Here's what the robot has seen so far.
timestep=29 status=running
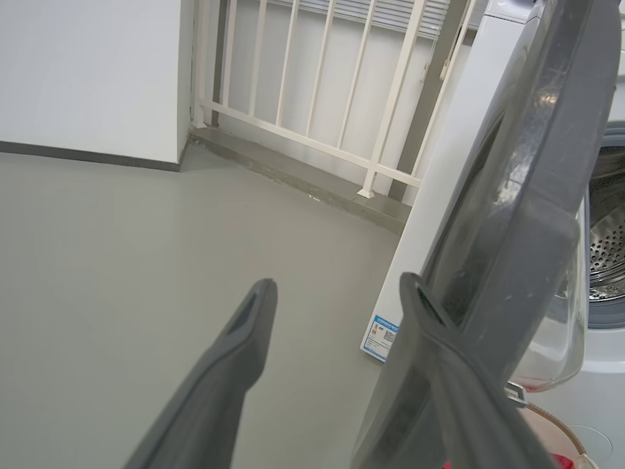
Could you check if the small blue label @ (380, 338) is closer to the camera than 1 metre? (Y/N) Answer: Y.
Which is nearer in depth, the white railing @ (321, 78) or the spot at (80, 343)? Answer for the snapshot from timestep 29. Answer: spot at (80, 343)
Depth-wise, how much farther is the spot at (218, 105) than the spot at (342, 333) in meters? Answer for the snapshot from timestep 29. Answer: 0.801
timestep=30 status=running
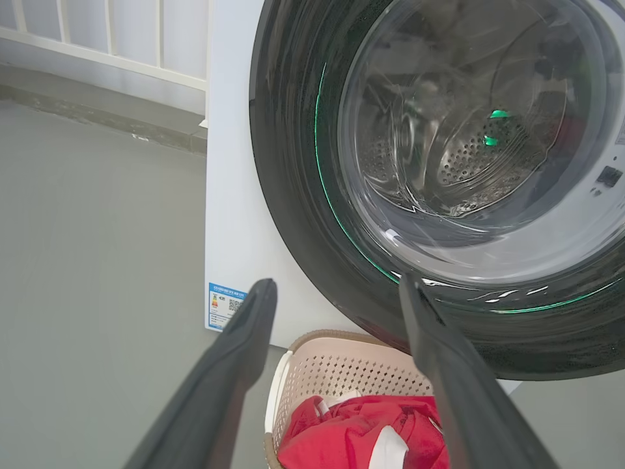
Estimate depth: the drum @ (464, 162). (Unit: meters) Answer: 0.362
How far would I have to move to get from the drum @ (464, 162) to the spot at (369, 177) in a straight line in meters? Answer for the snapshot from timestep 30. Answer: 0.116
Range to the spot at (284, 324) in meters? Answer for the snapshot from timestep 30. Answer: 0.505
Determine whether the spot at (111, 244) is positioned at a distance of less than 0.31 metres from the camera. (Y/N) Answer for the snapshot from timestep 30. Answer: N.
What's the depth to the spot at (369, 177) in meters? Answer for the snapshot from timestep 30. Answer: 0.386
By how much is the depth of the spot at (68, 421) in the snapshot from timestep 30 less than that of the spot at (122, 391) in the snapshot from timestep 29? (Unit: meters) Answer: 0.116
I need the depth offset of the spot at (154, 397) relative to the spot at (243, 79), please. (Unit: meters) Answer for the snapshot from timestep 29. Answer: -0.946
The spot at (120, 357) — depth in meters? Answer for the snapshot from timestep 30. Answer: 0.476
